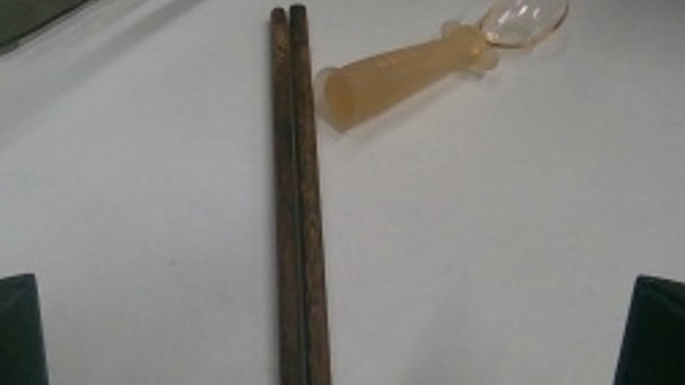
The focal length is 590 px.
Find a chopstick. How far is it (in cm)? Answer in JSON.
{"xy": [307, 367], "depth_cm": 14.0}
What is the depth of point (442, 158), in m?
0.195
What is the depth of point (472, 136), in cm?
20.4
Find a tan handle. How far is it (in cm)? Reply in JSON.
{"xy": [366, 85], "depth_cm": 19.0}
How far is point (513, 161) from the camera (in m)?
0.199
